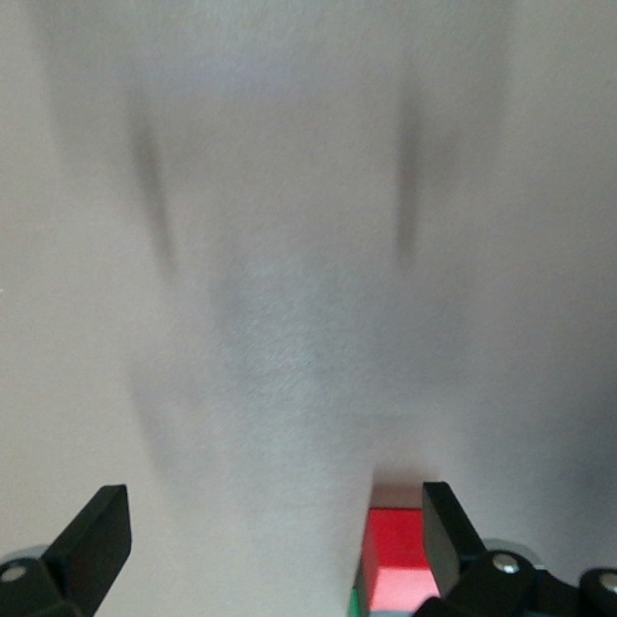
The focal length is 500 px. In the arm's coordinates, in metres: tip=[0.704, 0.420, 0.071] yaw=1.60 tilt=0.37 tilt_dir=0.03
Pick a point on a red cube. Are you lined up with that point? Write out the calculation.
Red cube: at (401, 563)
Where the gripper would land: (282, 369)
Gap right in the picture ≈ 0.055 m
Gap up in the picture ≈ -0.090 m
Picture right, in the arm's axes = (cos(yaw), sin(yaw)) = (cos(1.60), sin(1.60)) = (-0.029, 1.000)
Picture up, in the arm's axes = (-sin(yaw), cos(yaw)) = (-1.000, -0.029)
Move = gap right × picture right + gap up × picture up = 0.055 × (-0.029, 1.000) + (-0.090) × (-1.000, -0.029) = (0.088, 0.058) m
New position = tip + move = (0.704, 0.420) + (0.088, 0.058) = (0.792, 0.478) m
Length of the move = √(0.088² + 0.058²) = 0.105 m
Lined up (within 0.02 m)? 0.105 ≥ 0.02, so no
